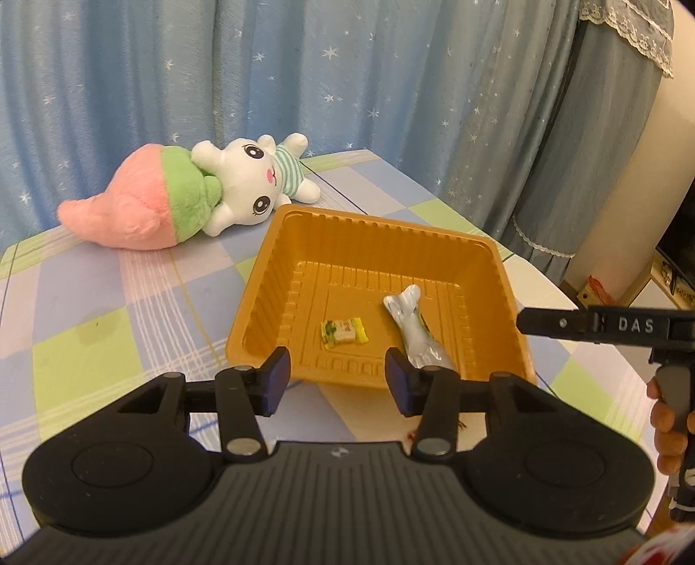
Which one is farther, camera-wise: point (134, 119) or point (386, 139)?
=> Point (386, 139) is more distant.
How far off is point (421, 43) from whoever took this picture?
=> Around 68.0 cm.
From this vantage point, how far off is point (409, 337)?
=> It's roughly 32.4 cm from the lens.
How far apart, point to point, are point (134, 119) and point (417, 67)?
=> Just about 71.3 cm.
